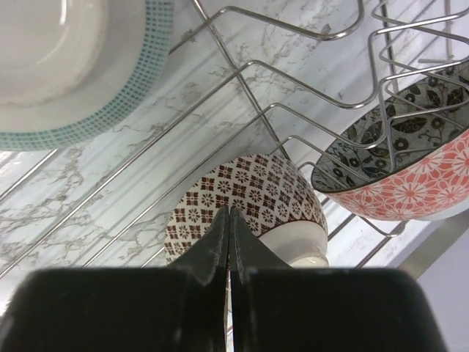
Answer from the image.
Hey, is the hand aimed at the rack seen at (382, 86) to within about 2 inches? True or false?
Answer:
false
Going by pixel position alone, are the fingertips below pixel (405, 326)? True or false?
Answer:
False.
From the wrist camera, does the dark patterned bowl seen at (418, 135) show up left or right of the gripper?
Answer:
That's right.
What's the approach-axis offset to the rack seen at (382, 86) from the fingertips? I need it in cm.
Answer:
Roughly 15 centimetres ahead of the tips.
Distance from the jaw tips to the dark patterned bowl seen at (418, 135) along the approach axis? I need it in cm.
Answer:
That'd be 7 centimetres.
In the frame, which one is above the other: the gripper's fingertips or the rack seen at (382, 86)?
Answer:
In the frame, the rack seen at (382, 86) is above the gripper's fingertips.
